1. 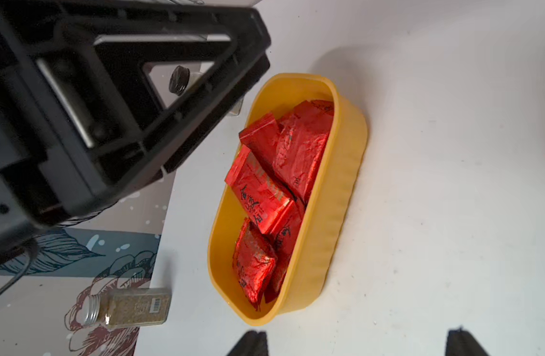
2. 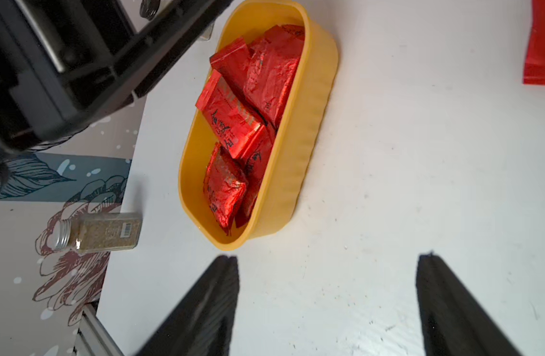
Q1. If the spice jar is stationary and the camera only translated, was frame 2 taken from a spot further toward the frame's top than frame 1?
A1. no

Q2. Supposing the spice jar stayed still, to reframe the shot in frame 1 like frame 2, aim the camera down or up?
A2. down

